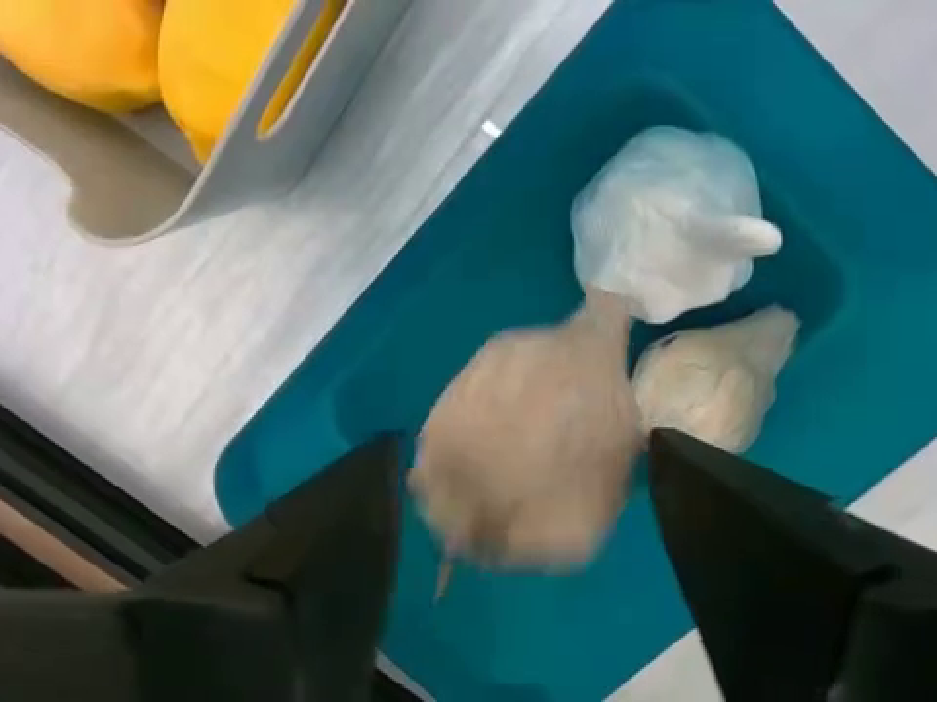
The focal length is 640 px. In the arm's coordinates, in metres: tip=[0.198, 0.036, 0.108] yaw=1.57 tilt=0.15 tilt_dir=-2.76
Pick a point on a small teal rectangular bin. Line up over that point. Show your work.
Small teal rectangular bin: pixel (910, 291)
Spot straight below the gripper: (523, 458)
Error right in the image ~ 0.132 m
Error up in the image ~ 0.020 m
Image right, in the arm's axes = (cos(yaw), sin(yaw)) = (cos(1.57), sin(1.57)) = (0.001, 1.000)
Image up, in the arm's axes = (-sin(yaw), cos(yaw)) = (-1.000, 0.001)
Move = error right * image right + error up * image up = 0.132 * (0.001, 1.000) + 0.020 * (-1.000, 0.001) = (-0.020, 0.132) m
New position = tip + move = (0.198, 0.036) + (-0.020, 0.132) = (0.178, 0.168) m
Length of the move = sqrt((-0.020)**2 + 0.132**2) = 0.134 m
Lined up before the move (within 0.02 m)? 0.134 >= 0.02, so no
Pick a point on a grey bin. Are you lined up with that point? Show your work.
Grey bin: pixel (145, 192)
Spot straight below the gripper: (523, 458)
Error right in the image ~ -0.109 m
Error up in the image ~ 0.052 m
Image right, in the arm's axes = (cos(yaw), sin(yaw)) = (cos(1.57), sin(1.57)) = (0.001, 1.000)
Image up, in the arm's axes = (-sin(yaw), cos(yaw)) = (-1.000, 0.001)
Move = error right * image right + error up * image up = -0.109 * (0.001, 1.000) + 0.052 * (-1.000, 0.001) = (-0.052, -0.109) m
New position = tip + move = (0.198, 0.036) + (-0.052, -0.109) = (0.146, -0.073) m
Length of the move = sqrt((-0.052)**2 + (-0.109)**2) = 0.121 m
Lined up (within 0.02 m)? 0.121 >= 0.02, so no
